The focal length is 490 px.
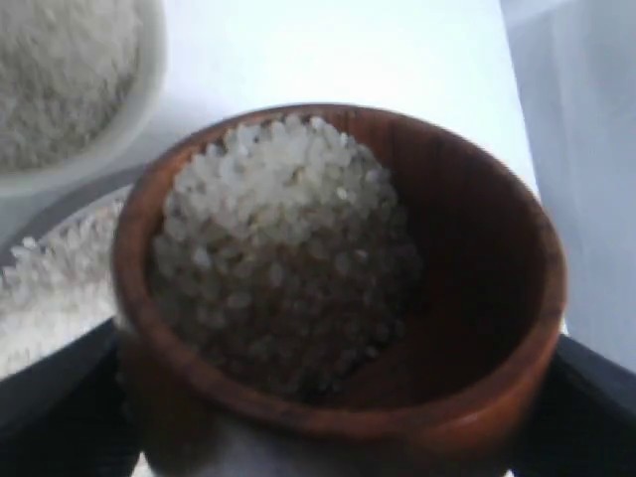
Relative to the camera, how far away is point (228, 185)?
93 millimetres

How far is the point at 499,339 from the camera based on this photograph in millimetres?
99

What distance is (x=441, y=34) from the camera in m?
0.373

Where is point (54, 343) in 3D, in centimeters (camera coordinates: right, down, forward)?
(-9.5, 4.5, 17.9)

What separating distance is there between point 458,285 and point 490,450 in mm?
46

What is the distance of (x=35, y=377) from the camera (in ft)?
0.252

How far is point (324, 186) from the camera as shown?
0.102 m

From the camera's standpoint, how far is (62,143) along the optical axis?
0.173 metres

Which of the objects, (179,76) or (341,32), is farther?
(341,32)

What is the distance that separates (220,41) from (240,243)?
0.199 m

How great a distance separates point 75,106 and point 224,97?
9.0 cm

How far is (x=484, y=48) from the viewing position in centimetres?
40.5

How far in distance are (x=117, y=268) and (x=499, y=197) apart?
2.75 inches

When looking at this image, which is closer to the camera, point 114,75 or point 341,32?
point 114,75

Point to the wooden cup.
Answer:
(338, 279)

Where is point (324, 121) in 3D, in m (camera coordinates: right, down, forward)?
(0.002, -0.021, 0.106)

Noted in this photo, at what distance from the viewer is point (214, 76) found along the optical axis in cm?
25.6

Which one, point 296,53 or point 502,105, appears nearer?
point 296,53
